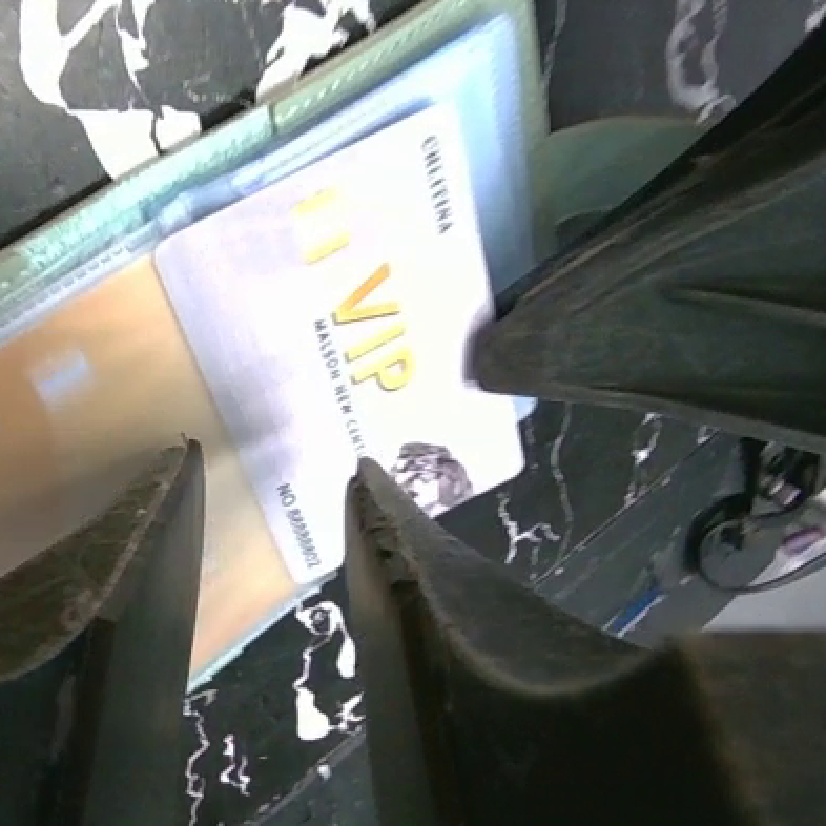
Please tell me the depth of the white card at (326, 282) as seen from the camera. Roughly 15.2 cm.
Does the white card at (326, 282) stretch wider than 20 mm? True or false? true
